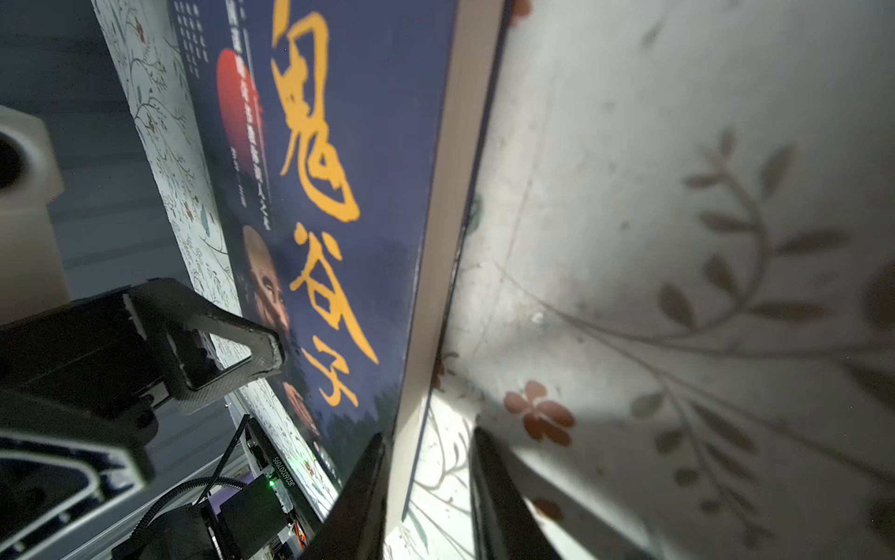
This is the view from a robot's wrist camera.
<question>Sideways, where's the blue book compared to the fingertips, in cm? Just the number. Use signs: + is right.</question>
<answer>-2.1</answer>
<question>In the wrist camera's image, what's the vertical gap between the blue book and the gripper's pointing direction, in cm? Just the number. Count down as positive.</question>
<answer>-9.0</answer>
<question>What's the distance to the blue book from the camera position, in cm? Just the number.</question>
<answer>6.8</answer>
